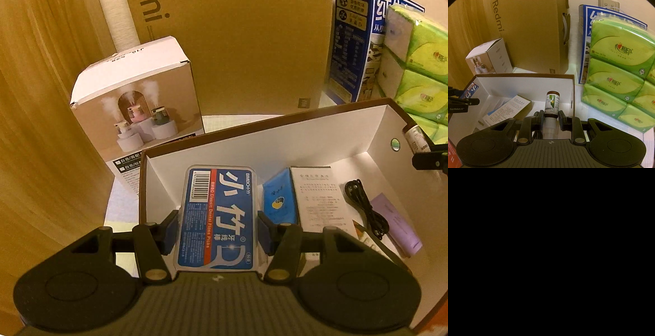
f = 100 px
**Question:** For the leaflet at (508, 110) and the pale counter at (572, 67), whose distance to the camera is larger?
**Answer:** pale counter

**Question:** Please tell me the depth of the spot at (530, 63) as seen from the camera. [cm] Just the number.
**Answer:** 39.8

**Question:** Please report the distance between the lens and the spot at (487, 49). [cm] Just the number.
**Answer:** 25.1

